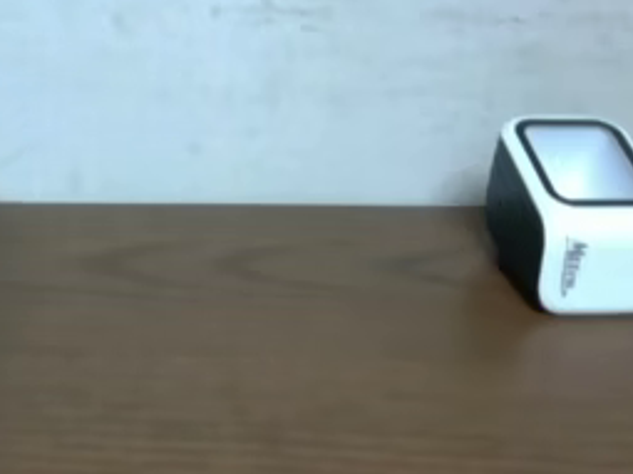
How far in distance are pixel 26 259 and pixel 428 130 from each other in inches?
12.11

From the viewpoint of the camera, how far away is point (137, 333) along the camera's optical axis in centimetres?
45.3

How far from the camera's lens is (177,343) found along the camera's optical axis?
44.7cm

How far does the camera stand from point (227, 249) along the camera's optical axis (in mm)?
561

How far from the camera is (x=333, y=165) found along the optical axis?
2.054 ft

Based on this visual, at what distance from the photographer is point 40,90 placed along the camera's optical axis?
0.56 metres

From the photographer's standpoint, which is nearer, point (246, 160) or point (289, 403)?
point (289, 403)

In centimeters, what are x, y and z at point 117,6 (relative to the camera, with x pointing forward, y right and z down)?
(54.3, -13.4, -15.4)

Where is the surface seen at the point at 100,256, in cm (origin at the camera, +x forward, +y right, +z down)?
(53.3, -14.6, 1.3)

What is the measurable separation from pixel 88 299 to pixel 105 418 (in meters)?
0.12

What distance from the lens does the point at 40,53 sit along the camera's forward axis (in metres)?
0.55

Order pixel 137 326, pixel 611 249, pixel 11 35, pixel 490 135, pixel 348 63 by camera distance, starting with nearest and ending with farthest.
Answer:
pixel 137 326, pixel 611 249, pixel 11 35, pixel 348 63, pixel 490 135

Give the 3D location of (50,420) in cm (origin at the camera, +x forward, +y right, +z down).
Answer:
(37.5, -13.0, 8.9)

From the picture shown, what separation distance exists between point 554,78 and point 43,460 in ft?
1.50

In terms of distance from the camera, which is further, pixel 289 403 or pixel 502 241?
pixel 502 241

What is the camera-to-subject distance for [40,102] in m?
0.56

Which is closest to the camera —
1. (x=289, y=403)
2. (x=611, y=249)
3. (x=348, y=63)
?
(x=289, y=403)

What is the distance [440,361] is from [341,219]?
189 millimetres

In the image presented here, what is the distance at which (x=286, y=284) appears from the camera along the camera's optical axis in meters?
0.52

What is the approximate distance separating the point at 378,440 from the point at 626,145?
27.8 centimetres

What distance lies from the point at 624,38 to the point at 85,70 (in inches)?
15.01

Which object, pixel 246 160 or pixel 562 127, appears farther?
pixel 246 160

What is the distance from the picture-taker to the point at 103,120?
574 millimetres
